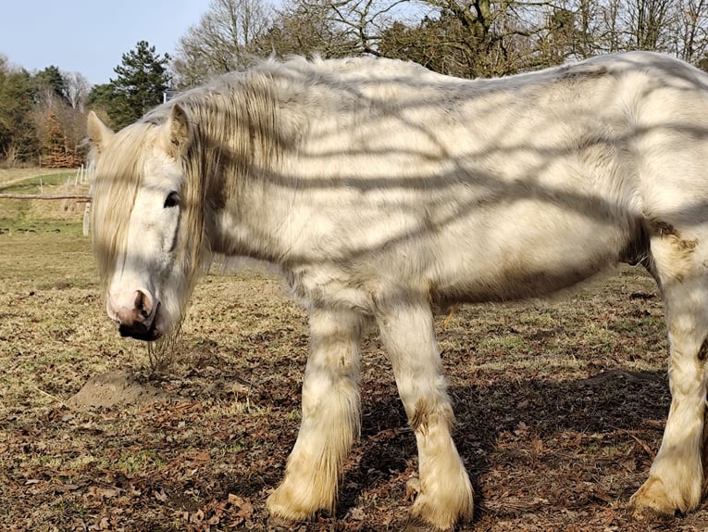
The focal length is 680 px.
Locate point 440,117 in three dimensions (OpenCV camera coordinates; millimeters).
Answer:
(427, -730, 3319)

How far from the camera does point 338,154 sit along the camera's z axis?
129 inches

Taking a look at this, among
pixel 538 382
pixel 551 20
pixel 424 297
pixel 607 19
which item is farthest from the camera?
pixel 607 19

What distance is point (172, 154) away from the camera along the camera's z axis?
3.07 m

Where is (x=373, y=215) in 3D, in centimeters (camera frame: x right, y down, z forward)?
(9, -24, 316)

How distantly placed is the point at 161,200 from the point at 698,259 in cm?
253

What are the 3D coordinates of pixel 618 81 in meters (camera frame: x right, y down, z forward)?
(1.32, -0.92, 3.38)

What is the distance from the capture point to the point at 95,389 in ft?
18.4

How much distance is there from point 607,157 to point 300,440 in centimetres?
212

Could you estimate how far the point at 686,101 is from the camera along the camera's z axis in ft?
10.9

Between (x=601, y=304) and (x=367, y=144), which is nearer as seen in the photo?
(x=367, y=144)

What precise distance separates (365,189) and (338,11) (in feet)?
33.8

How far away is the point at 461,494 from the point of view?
3225 mm

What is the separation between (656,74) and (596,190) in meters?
0.68

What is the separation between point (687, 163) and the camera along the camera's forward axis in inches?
127

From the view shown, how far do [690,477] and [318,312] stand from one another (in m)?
1.97

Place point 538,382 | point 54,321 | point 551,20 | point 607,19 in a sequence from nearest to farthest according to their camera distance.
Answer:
point 538,382 → point 54,321 → point 551,20 → point 607,19

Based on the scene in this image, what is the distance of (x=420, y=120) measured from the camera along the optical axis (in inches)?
130

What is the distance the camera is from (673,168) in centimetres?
322

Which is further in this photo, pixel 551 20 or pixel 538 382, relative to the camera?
pixel 551 20

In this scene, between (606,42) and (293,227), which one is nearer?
(293,227)

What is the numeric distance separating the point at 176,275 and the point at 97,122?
2.75 ft

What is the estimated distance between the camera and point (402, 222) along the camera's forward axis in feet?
10.4
